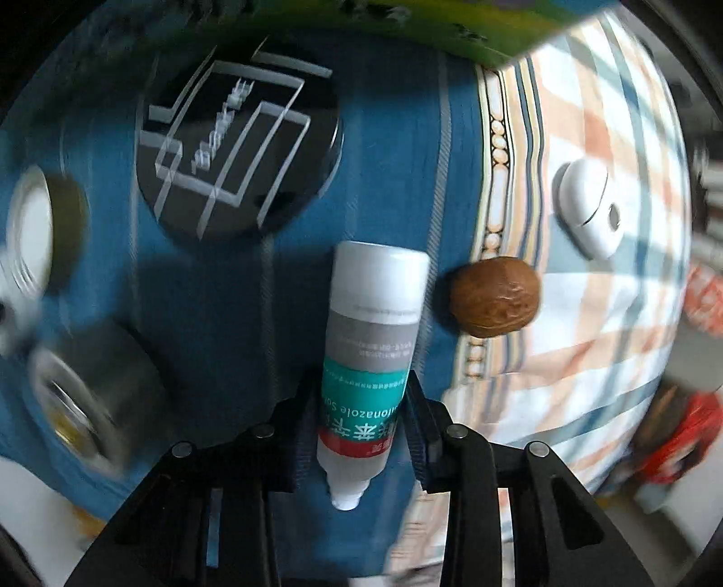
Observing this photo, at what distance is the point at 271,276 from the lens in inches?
4.19

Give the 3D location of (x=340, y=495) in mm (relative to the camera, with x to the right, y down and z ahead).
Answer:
(-11, 90, 108)

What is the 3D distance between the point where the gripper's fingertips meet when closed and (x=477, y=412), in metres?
0.065

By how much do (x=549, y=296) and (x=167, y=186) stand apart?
17.7cm

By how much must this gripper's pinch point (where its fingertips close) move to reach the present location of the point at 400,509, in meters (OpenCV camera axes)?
(0.026, 0.114, 0.032)

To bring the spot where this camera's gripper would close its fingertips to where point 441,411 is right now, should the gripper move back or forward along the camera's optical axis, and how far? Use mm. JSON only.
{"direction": "back", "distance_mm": 42}

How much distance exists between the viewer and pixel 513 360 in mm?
126

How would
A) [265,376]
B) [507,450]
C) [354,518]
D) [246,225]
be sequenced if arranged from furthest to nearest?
[354,518], [265,376], [246,225], [507,450]

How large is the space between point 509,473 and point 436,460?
23 mm

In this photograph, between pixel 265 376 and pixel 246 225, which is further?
pixel 265 376

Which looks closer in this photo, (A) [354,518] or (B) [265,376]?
(B) [265,376]

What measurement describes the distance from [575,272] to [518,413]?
3.42 inches

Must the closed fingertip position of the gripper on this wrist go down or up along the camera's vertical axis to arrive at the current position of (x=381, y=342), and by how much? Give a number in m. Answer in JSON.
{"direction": "up", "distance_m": 0.025}

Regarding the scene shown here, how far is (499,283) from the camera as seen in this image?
9.2 cm

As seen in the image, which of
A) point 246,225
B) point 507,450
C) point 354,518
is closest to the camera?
point 507,450

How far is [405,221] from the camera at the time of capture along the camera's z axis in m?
0.104

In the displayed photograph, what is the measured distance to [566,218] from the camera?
4.05 inches

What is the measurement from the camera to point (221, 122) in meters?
0.074

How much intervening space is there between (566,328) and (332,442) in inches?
5.26

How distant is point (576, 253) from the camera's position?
111mm

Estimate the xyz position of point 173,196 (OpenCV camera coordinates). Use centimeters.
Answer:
(-7.1, -4.0, 7.9)

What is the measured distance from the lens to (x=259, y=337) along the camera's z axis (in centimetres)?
11.3

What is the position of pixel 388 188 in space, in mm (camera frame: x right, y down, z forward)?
(9, -45, 100)

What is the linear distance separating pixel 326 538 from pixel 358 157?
26.6 cm

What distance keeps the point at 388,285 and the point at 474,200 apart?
0.195 feet

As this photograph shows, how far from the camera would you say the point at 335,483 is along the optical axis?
0.342 feet

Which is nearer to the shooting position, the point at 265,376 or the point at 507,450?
the point at 507,450
